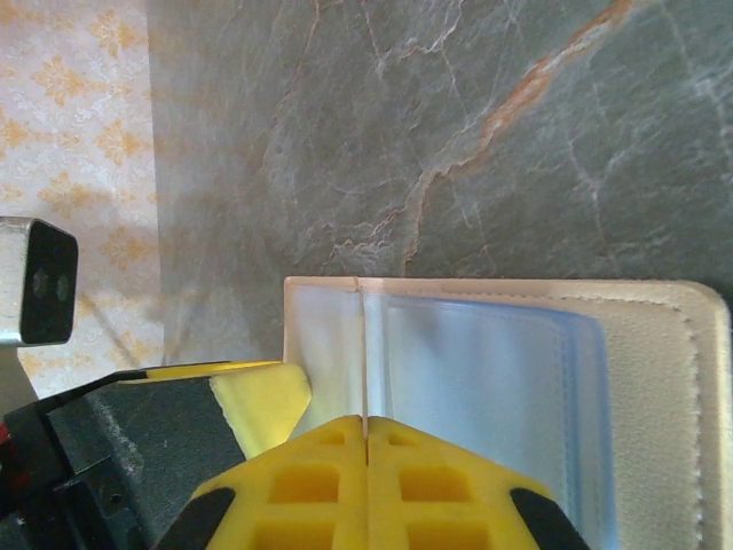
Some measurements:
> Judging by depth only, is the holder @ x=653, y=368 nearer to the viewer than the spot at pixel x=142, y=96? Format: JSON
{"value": true}
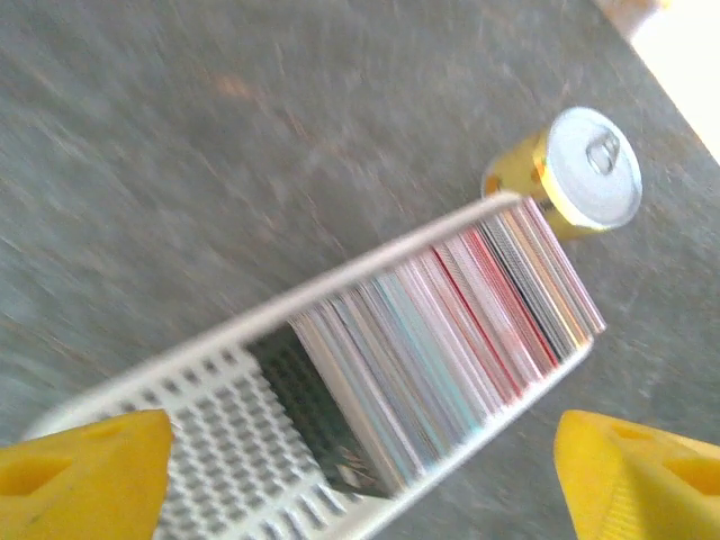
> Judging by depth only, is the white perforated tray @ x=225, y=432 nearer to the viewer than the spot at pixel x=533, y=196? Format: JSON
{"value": true}
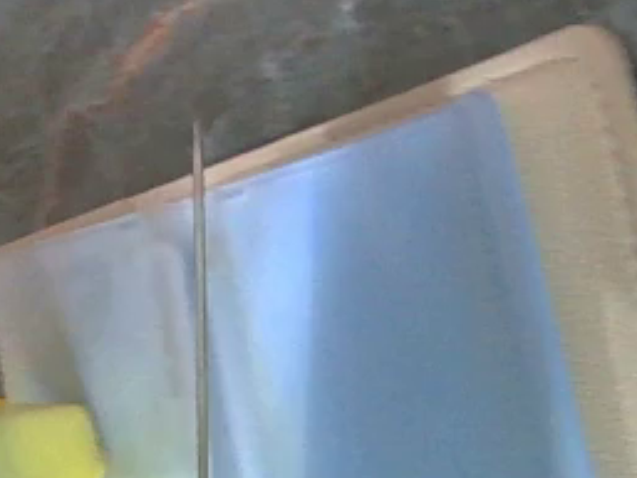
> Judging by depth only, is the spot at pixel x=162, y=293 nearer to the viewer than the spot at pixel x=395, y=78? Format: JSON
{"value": false}
